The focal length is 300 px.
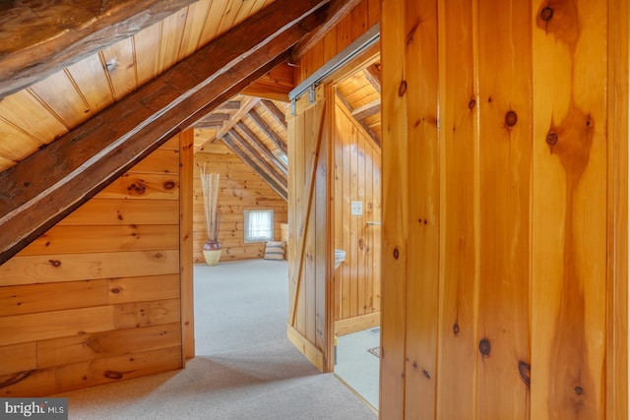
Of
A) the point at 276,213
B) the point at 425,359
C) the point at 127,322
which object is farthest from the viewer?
the point at 276,213

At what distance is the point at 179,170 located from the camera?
86.6 inches

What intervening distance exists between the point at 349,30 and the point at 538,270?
1.70 metres

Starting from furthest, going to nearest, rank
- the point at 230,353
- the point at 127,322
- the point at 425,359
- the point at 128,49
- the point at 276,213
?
the point at 276,213, the point at 230,353, the point at 127,322, the point at 425,359, the point at 128,49

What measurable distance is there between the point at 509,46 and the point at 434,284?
736 millimetres

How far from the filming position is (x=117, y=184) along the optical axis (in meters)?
2.01

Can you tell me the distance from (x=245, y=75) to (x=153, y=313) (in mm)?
1736

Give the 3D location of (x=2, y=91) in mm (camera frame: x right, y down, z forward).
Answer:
(-442, -167, 426)

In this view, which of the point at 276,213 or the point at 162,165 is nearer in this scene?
the point at 162,165

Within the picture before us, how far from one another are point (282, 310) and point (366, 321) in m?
1.00

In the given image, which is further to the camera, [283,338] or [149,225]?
[283,338]

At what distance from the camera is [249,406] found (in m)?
1.77

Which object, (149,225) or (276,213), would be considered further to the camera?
(276,213)

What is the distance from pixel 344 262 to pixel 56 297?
7.11 ft

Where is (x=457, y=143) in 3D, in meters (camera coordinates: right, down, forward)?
(0.45, -0.21, 0.95)

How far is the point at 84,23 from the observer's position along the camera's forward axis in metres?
0.41

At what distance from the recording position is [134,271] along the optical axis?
6.83ft

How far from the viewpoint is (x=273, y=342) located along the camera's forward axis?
104 inches

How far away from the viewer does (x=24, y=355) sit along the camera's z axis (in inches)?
72.1

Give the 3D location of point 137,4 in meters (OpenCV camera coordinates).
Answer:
(-0.26, -0.30, 0.44)

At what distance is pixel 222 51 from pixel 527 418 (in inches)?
57.0

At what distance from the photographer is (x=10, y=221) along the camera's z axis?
1.10 m

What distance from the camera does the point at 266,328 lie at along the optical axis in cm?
295
